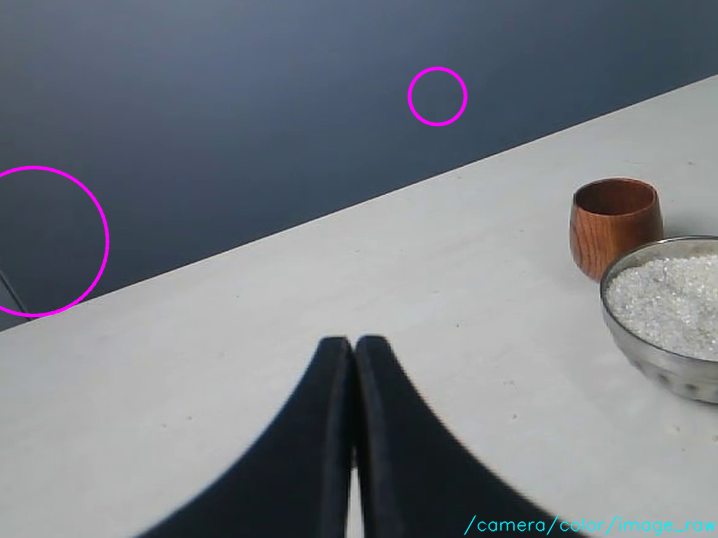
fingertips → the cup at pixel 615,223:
17.7 inches
